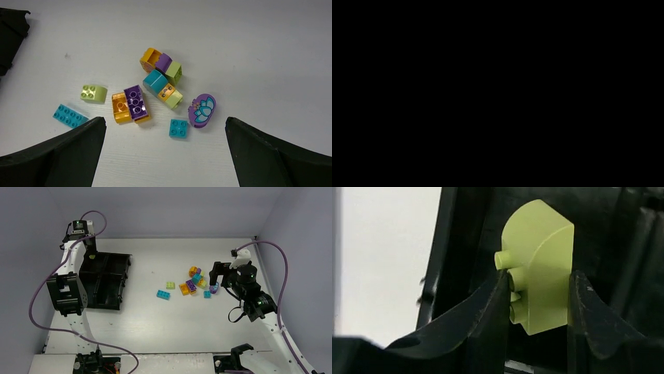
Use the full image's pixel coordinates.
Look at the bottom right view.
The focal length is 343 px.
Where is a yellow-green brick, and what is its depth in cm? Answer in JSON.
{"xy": [540, 253], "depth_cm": 13.3}
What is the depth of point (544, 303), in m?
0.142
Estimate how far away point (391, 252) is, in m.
0.290
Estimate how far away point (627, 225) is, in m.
0.260
